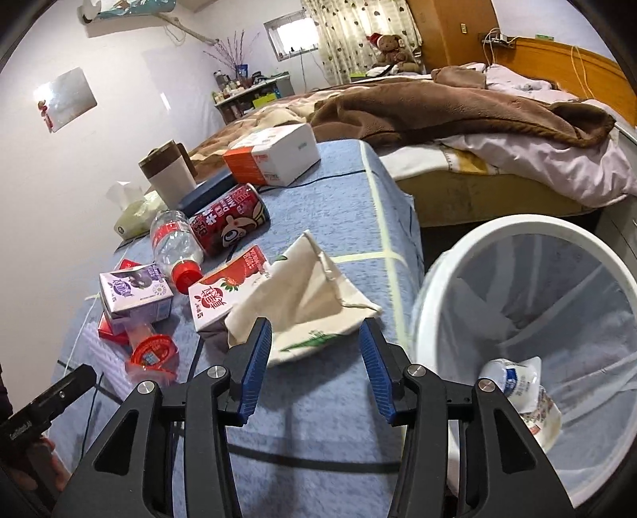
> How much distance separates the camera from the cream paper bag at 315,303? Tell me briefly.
The depth is 0.161 meters.
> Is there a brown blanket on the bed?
Yes, a brown blanket lies on the bed.
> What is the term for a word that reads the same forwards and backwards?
Such a word is called a palindrome.
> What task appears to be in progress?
Clearing rubbish into a bin.
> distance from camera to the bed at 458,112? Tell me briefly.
About 0.417 meters from the camera.
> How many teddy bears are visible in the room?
One teddy bear.
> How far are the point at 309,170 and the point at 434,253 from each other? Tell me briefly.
The distance is about 0.412 meters.
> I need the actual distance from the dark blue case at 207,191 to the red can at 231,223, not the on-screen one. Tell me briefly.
approx 0.186 meters
